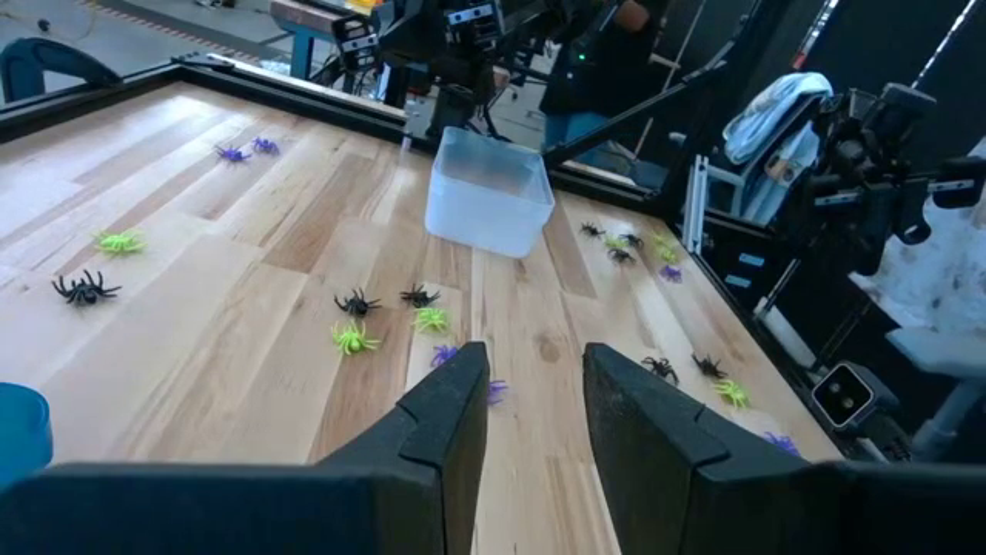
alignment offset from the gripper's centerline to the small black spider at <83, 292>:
left: 266 mm; down: 55 mm
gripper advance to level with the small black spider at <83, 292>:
188 mm
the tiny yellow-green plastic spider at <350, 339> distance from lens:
343 mm
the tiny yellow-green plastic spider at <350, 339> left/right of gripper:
left
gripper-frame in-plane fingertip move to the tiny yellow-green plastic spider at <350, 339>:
left: 111 mm; down: 99 mm
